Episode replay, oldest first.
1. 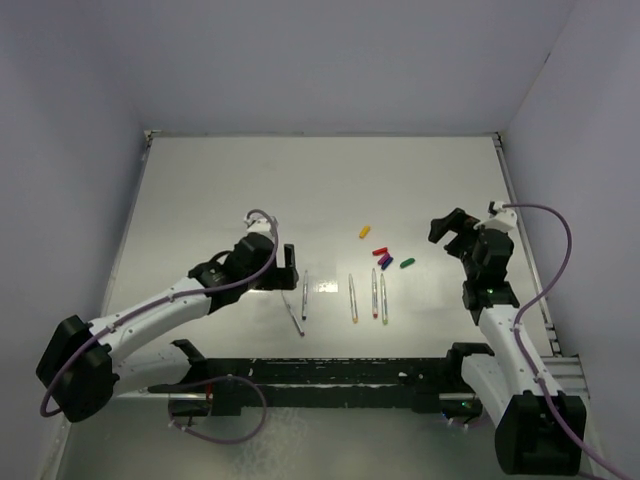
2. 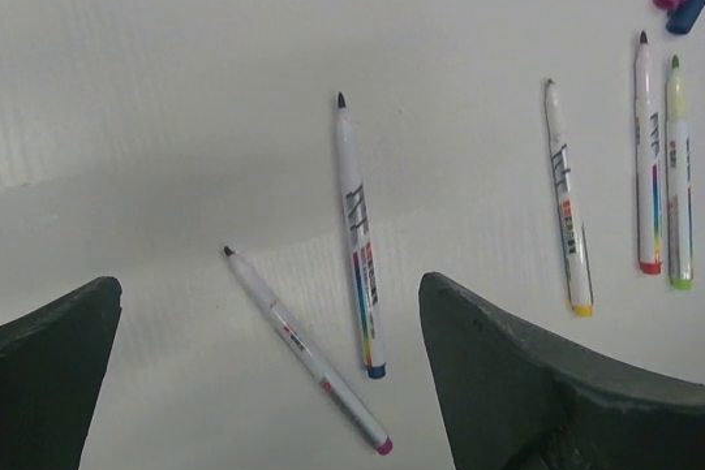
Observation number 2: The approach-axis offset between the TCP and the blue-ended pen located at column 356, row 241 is 0.059 meters.
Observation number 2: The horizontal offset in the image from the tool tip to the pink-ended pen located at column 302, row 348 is 0.012 meters right.
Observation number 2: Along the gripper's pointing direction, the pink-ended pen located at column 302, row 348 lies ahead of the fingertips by 0.025 meters.
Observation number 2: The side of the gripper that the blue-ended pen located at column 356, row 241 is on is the right.
